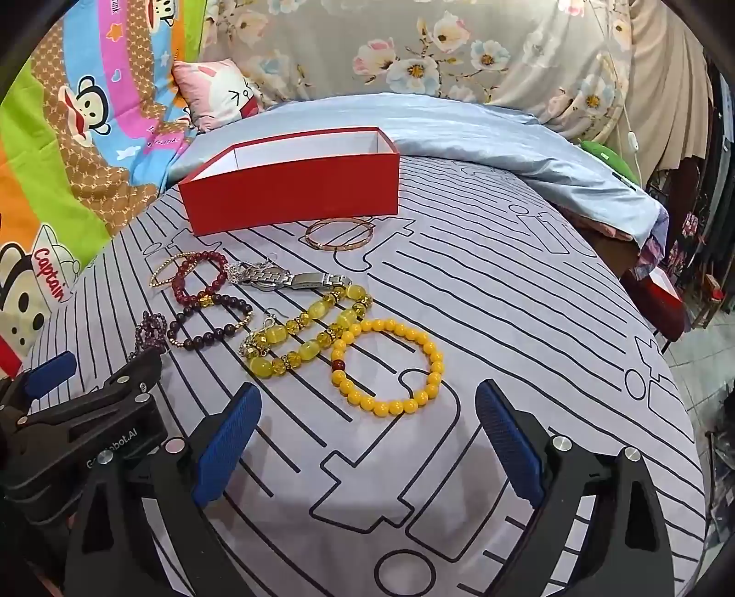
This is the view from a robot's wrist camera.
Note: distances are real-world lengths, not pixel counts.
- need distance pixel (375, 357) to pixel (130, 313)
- around 22.0 cm
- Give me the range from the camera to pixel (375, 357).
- around 16.0 cm
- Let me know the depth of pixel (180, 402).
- around 13.5 cm
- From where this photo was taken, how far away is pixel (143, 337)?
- around 16.4 cm
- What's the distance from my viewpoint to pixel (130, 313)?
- around 18.8 cm
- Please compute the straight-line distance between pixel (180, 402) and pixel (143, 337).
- around 7.3 cm
